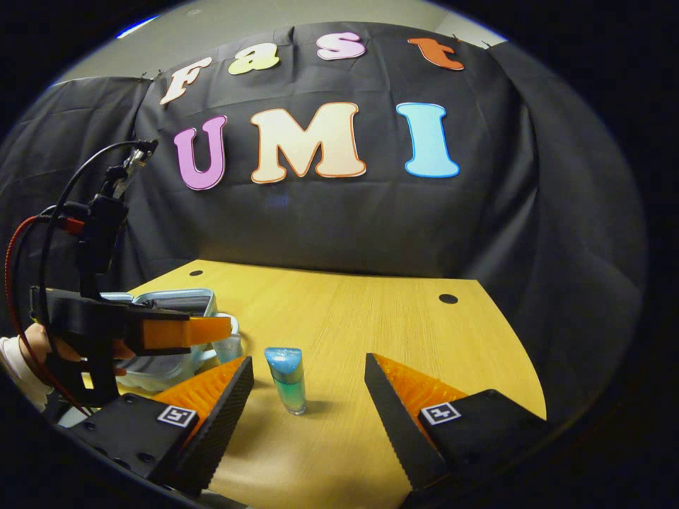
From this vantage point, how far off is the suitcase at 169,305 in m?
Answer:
0.439 metres.
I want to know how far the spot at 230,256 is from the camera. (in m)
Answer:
0.828 metres.
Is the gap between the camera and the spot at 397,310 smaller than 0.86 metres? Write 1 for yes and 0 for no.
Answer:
1
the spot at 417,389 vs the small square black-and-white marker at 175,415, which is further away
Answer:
The spot at 417,389.
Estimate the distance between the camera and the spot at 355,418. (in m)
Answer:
0.243 metres.
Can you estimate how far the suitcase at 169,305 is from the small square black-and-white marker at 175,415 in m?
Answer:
0.534 metres.
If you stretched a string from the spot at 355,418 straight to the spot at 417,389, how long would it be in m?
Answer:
0.234 metres.
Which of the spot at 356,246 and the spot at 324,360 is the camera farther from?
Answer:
The spot at 356,246.
